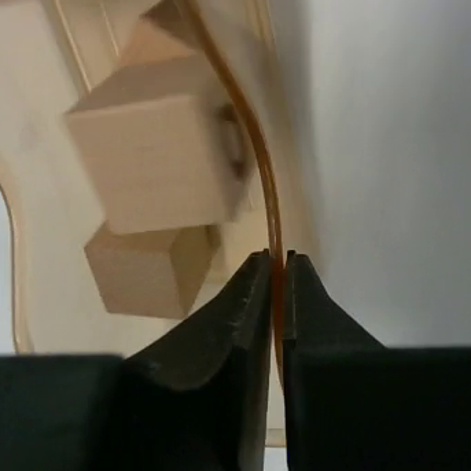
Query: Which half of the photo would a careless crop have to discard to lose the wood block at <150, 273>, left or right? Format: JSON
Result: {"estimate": "left"}
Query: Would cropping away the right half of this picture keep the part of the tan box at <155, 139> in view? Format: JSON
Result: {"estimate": "yes"}
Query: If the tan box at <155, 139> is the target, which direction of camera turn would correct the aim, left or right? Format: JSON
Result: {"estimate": "left"}
